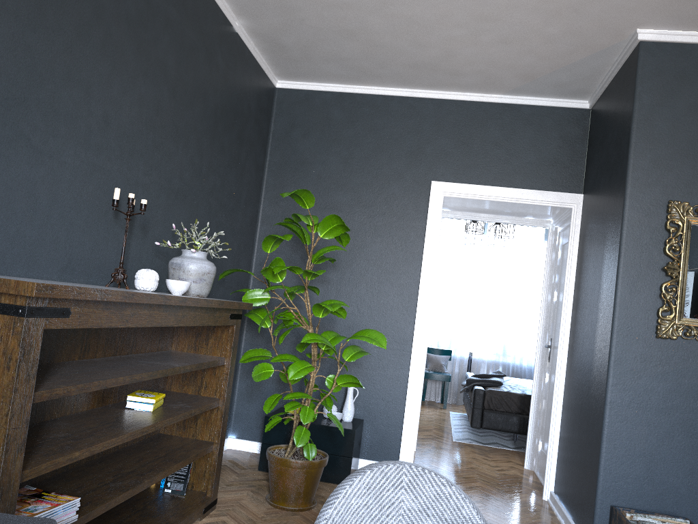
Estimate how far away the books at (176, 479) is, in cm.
335.3
